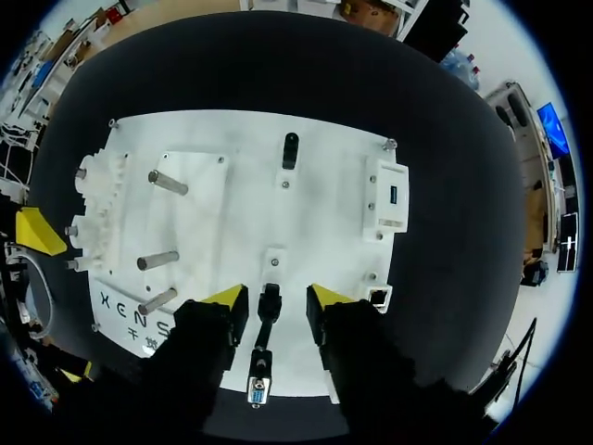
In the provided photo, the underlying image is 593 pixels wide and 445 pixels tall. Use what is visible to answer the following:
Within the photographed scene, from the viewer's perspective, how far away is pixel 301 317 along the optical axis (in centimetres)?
13.3

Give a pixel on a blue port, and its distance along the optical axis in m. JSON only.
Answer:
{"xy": [393, 195], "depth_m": 0.121}

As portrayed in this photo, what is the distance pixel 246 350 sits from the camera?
129 millimetres

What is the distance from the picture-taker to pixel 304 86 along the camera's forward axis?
0.15m

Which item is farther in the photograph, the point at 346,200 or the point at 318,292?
the point at 346,200

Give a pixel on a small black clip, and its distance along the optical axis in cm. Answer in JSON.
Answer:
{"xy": [289, 151], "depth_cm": 10.5}

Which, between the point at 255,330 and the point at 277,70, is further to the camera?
the point at 277,70

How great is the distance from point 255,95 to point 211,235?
4.96 inches

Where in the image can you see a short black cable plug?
(270, 300)

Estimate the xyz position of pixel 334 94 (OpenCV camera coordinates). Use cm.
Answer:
(4.6, -11.6, 15.4)

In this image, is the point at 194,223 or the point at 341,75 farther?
the point at 341,75

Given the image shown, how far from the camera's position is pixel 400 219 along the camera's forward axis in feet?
0.39

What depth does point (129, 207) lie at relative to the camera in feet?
0.43

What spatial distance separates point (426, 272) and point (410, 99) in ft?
0.61

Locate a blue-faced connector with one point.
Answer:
(257,393)

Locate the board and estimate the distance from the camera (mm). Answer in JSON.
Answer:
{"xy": [315, 213], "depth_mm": 138}

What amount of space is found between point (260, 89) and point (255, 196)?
103 millimetres

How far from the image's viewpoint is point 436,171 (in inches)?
6.06

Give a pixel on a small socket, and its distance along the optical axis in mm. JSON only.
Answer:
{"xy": [379, 297], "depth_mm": 120}

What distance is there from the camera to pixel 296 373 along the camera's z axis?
0.13 meters

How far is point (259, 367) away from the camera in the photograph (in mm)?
102

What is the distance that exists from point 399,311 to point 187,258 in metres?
0.19

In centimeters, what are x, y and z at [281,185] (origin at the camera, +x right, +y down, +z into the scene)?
(-0.4, -2.3, 13.9)
